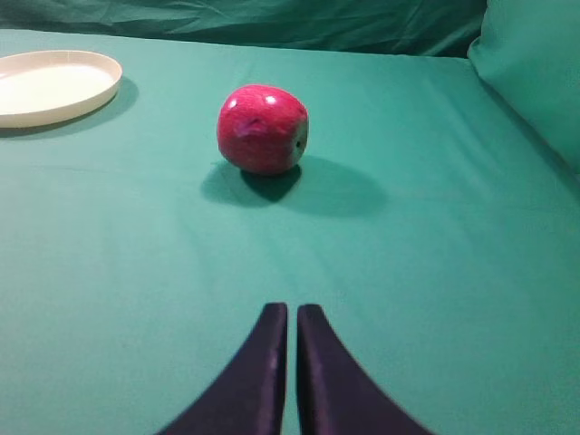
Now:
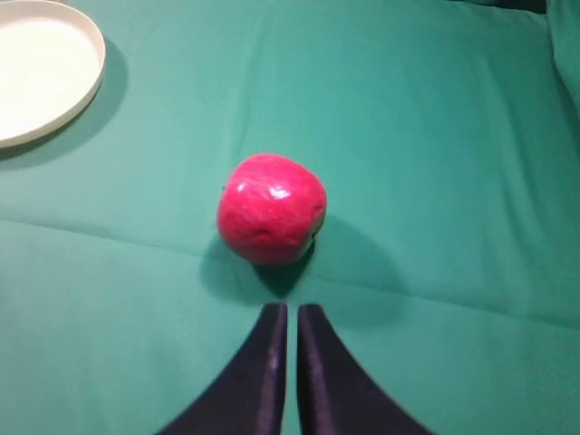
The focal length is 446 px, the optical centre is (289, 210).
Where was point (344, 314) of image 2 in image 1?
[331, 209]
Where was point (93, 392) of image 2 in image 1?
[99, 263]
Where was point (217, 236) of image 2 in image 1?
[215, 169]
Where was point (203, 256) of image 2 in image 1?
[203, 181]
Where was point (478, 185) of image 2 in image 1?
[433, 137]
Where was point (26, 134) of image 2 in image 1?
[54, 111]
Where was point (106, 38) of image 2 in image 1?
[122, 75]
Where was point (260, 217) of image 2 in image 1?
[254, 108]
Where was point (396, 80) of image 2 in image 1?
[357, 90]
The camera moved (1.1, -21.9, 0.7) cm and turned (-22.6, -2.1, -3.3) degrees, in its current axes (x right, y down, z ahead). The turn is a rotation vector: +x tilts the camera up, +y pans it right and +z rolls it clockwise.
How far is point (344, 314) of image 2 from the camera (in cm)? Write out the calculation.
Same point in image 1: (331, 209)
Lens distortion: small
With the camera's turn undone = (331, 209) rotated by (22.6, 2.1, 3.3) degrees = (357, 26)
Shift in y = 26 - 314 = -288 px
Pixels from centre = 26 - 210 = -184 px
Depth = (focal length * move down - pixels from centre * move ahead) / shift = (446 * (-21.9) - (-184) * 0.7) / (-288) = (-9767.4 - (-128.8)) / (-288) = -9638.6 / (-288) = 33.5 cm
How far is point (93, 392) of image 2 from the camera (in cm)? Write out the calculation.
Same point in image 1: (99, 263)
Lens distortion: small
With the camera's turn undone = (99, 263) rotated by (22.6, 2.1, 3.3) degrees = (114, 73)
Shift in y = 73 - 392 = -319 px
Pixels from centre = 73 - 210 = -137 px
Depth = (focal length * move down - pixels from centre * move ahead) / shift = (446 * (-21.9) - (-137) * 0.7) / (-319) = (-9767.4 - (-95.9)) / (-319) = -9671.5 / (-319) = 30.3 cm
